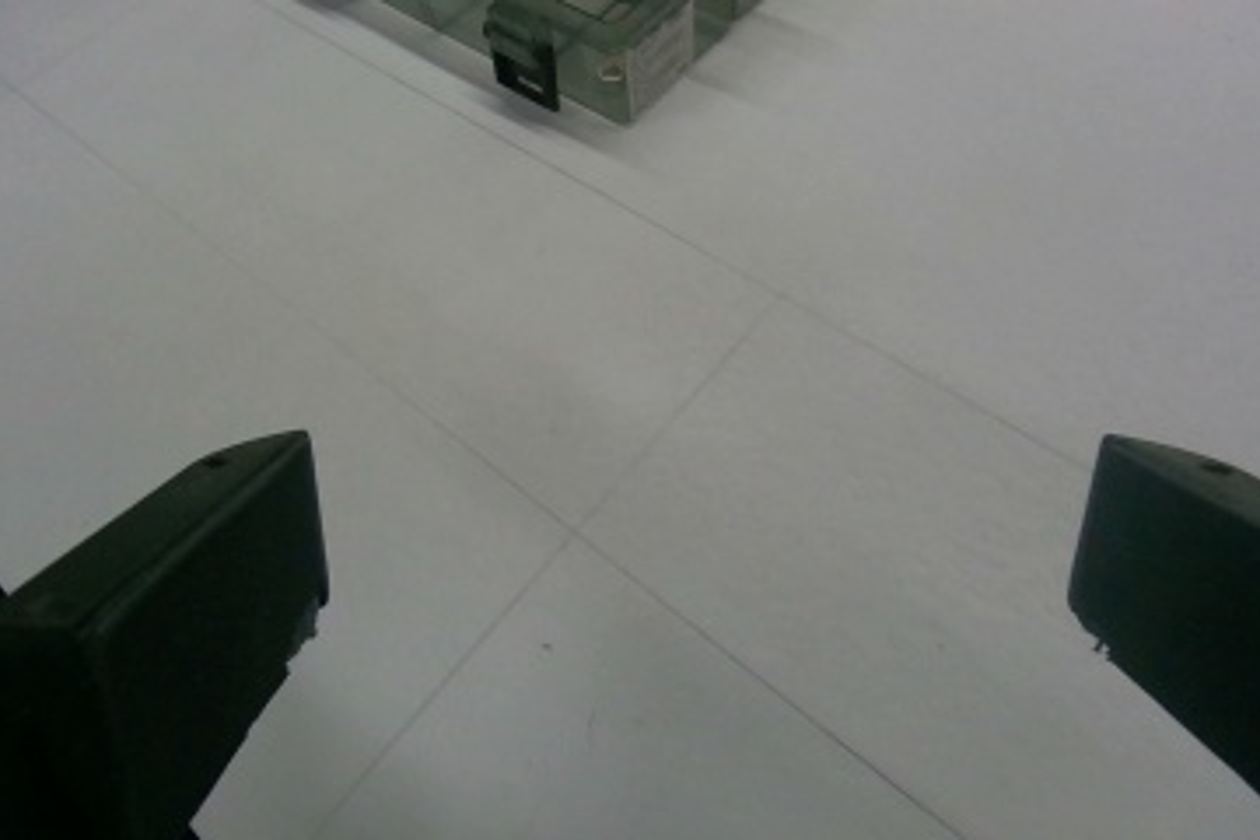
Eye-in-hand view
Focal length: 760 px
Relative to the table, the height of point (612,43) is 4 centimetres.
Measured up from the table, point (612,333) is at 0 centimetres.
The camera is 19 centimetres above the table.
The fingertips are 8 centimetres off the table.
